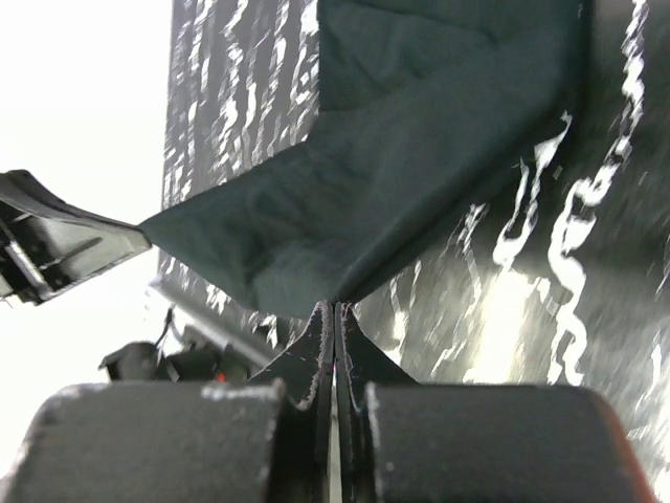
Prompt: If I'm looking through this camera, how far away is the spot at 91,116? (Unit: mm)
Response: 709

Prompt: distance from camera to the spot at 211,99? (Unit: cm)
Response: 62.2

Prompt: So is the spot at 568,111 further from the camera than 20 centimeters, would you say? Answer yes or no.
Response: Yes

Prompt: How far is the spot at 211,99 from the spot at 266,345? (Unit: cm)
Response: 37.9

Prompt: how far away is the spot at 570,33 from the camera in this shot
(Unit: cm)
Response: 26.6

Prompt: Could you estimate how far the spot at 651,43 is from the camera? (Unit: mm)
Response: 242

